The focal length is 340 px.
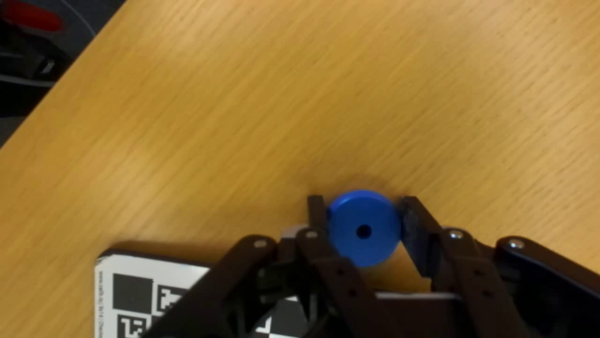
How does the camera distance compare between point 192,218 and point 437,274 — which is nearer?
point 437,274

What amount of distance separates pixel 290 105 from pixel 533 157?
12.1 centimetres

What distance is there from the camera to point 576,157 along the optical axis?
0.168 m

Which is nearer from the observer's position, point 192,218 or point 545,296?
point 545,296

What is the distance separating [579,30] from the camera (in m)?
0.154

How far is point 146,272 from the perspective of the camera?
0.553 feet

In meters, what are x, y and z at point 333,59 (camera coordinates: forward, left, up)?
(0.155, -0.014, 0.050)

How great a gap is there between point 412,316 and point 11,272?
0.198 metres

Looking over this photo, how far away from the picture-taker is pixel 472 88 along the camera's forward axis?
0.522 feet

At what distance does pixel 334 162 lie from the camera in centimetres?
16.6

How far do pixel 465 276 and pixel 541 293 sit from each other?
1.34 inches

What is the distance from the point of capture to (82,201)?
168mm

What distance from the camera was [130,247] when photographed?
17.4cm

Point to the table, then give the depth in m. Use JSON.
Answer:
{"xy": [210, 117], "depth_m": 0.160}

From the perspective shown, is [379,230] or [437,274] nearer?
[437,274]

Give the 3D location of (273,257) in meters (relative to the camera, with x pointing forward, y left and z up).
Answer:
(0.116, 0.010, -0.029)

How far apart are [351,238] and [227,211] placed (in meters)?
0.062

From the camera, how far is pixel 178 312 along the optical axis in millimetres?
87

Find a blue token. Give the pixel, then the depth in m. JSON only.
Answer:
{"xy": [363, 235], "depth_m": 0.166}
